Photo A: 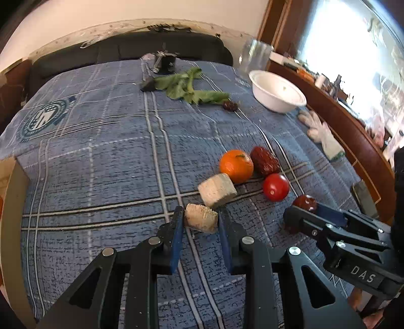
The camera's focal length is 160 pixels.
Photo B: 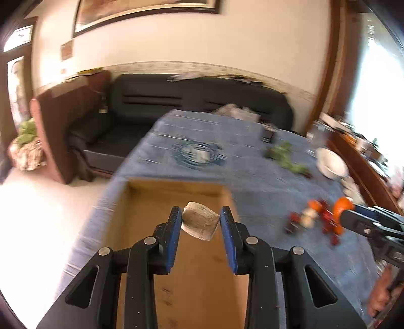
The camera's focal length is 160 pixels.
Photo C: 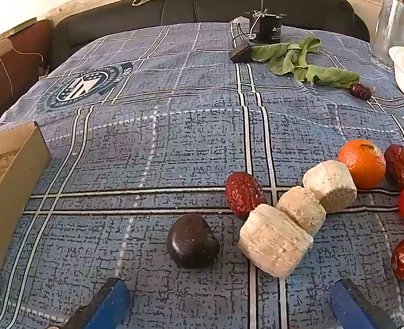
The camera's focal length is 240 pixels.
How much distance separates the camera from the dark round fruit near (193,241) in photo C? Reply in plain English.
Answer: The scene depth at the dark round fruit near (193,241) in photo C is 10.8 cm.
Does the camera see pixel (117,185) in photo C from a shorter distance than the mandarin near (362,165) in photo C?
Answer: no
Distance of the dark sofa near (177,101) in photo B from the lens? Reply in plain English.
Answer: The distance between the lens and the dark sofa near (177,101) in photo B is 127.4 cm.
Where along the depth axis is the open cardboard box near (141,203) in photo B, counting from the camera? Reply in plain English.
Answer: From where the picture was taken, the open cardboard box near (141,203) in photo B is about 28.7 cm away.
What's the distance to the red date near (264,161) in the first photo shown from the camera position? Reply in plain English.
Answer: The scene depth at the red date near (264,161) in the first photo shown is 16.6 cm.
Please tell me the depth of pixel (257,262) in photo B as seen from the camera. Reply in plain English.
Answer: Pixel (257,262) in photo B is at a depth of 6.2 cm.
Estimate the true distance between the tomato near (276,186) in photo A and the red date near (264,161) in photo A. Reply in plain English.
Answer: The actual distance between the tomato near (276,186) in photo A and the red date near (264,161) in photo A is close to 3.6 cm.
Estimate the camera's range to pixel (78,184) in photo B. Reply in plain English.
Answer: The distance from the camera to pixel (78,184) in photo B comes out to 116.8 cm.
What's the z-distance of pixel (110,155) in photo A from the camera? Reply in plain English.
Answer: Pixel (110,155) in photo A is at a depth of 14.1 cm.
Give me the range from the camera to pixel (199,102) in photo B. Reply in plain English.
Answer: From the lens, pixel (199,102) in photo B is about 126.7 cm away.
